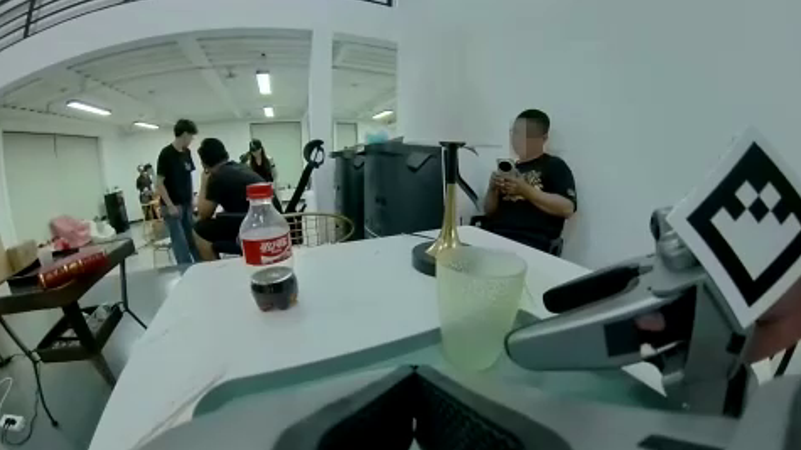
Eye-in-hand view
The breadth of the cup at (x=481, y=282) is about 65 mm.
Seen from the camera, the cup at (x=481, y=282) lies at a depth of 179 mm.
